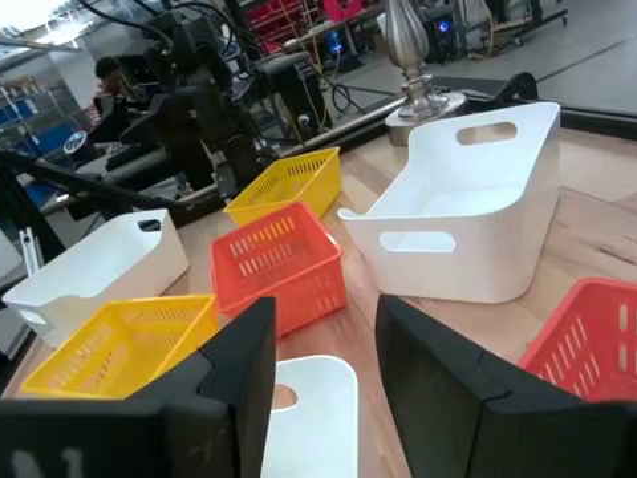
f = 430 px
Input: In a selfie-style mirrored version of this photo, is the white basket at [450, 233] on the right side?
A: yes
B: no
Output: B
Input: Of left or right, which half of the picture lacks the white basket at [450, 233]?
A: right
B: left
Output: B
